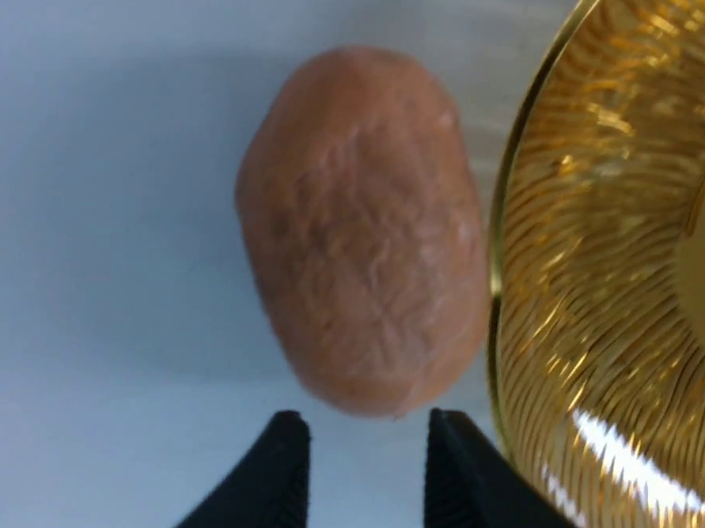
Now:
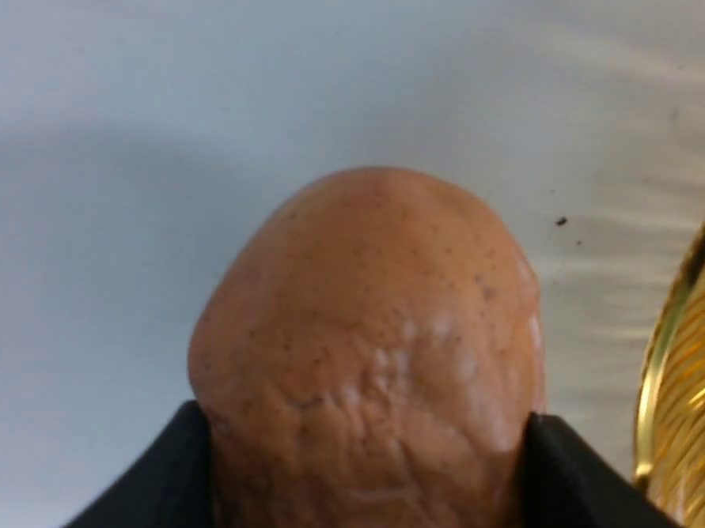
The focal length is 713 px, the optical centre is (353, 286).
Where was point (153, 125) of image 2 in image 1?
[168, 42]
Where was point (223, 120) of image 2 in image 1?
[218, 38]
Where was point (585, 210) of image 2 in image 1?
[477, 100]
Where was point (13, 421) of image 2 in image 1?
[63, 277]
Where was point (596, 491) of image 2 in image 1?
on the gripper
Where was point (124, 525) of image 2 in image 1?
on the gripper
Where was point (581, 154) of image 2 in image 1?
[472, 58]
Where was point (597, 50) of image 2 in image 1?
out of view
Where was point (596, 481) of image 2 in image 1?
on the gripper
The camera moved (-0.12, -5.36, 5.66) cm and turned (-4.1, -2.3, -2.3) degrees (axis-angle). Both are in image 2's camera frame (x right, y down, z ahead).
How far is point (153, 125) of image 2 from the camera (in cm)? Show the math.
Match in image 1: (168, 42)
Lens distortion: small
With the camera's turn undone = (168, 42) rotated by (4.1, 2.3, 2.3) degrees = (205, -21)
Shift in y = -21 - 125 = -146 px
Pixels from centre = -21 - 286 = -307 px
Depth = (focal length * move down - pixels from centre * move ahead) / shift = (713 * (-5.36) - (-307) * 5.66) / (-146) = (-3821.68 - (-1737.62)) / (-146) = -2084.06 / (-146) = 14.3 cm
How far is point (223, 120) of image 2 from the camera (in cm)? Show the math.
Match in image 1: (218, 38)
Lens distortion: small
With the camera's turn undone = (218, 38) rotated by (4.1, 2.3, 2.3) degrees = (255, -24)
Shift in y = -24 - 120 = -144 px
Pixels from centre = -24 - 286 = -310 px
Depth = (focal length * move down - pixels from centre * move ahead) / shift = (713 * (-5.36) - (-310) * 5.66) / (-144) = (-3821.68 - (-1754.6)) / (-144) = -2067.08 / (-144) = 14.4 cm
